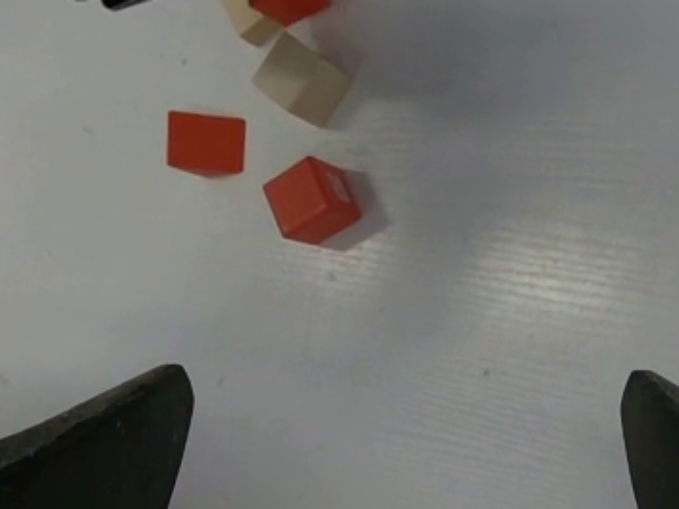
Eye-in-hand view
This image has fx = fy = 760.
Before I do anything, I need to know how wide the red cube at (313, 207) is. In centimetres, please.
3.9 centimeters
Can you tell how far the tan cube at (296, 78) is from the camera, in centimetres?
35.4 centimeters
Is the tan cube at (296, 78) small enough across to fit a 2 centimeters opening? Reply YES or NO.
NO
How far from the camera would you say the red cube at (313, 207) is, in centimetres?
34.3 centimeters
